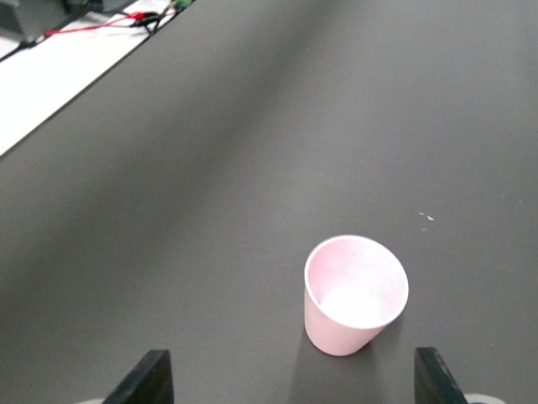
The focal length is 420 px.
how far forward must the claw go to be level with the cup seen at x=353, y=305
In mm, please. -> ~197 millimetres
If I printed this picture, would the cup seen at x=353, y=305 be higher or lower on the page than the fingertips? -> higher
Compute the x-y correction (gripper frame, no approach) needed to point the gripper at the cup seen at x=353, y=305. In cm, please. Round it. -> 4 centimetres to the right, then 3 centimetres down
